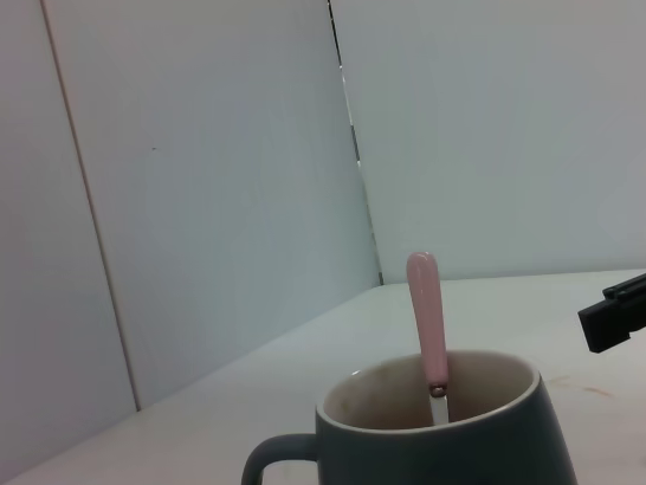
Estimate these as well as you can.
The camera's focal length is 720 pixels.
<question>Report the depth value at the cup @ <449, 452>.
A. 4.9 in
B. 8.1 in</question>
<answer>B</answer>
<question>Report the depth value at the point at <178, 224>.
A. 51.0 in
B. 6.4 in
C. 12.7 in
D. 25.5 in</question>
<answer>D</answer>
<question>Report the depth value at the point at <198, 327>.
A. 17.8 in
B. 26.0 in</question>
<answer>B</answer>
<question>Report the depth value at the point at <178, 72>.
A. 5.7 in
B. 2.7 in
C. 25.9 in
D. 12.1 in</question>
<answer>C</answer>
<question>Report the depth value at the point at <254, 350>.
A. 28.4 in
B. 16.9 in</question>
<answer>A</answer>
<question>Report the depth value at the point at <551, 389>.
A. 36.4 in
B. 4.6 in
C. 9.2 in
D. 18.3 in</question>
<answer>D</answer>
